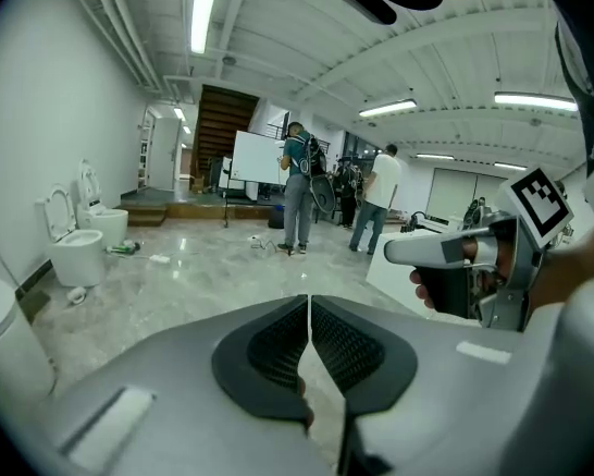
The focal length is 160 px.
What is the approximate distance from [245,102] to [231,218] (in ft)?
8.689

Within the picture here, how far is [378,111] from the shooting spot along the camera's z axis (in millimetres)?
2237

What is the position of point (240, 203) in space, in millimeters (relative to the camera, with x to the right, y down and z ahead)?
(-1209, -729, 3374)

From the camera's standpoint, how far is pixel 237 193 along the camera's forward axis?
391.7 cm

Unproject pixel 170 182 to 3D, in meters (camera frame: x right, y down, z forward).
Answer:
(-3.482, -1.406, 3.717)

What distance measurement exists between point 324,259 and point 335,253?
0.335 meters

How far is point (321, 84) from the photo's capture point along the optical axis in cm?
201.6

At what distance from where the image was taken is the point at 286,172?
3100 millimetres

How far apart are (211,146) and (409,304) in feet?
18.152

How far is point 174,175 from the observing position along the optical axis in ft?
12.335

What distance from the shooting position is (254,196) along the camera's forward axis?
3540 mm

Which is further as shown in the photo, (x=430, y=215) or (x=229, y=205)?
(x=430, y=215)

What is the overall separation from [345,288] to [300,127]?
1877 mm

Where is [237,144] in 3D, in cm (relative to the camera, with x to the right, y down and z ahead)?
(-104.6, -157.7, 246.1)

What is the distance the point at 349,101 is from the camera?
2610 millimetres

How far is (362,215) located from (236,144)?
2397mm

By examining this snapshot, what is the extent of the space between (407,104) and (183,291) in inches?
145.03

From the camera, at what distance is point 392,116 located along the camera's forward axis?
2.724m

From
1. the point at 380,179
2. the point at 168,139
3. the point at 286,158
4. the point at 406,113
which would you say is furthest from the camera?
the point at 168,139

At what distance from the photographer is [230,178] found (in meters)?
2.623

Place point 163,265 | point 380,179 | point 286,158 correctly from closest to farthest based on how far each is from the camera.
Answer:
1. point 163,265
2. point 286,158
3. point 380,179

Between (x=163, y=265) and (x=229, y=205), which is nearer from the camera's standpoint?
(x=163, y=265)

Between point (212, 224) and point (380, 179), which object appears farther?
point (212, 224)
